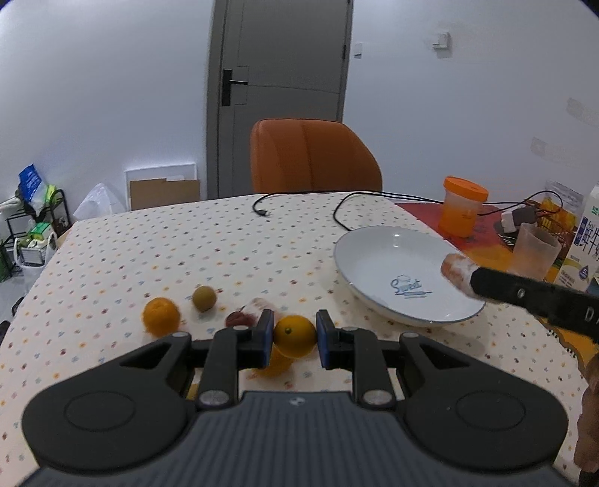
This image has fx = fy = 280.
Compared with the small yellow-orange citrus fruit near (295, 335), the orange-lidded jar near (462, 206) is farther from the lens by 0.357 m.
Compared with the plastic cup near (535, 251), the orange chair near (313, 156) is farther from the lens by 0.471 m.
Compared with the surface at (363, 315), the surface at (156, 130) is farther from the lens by 1.093 m.
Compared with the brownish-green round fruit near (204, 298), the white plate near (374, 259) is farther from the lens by 0.105 m.
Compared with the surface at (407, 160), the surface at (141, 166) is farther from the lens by 0.217 m.
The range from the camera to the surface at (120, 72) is 1.116 m.
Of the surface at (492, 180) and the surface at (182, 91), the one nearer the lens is the surface at (492, 180).
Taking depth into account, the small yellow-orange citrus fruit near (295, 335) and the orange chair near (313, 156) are 0.732 m apart.
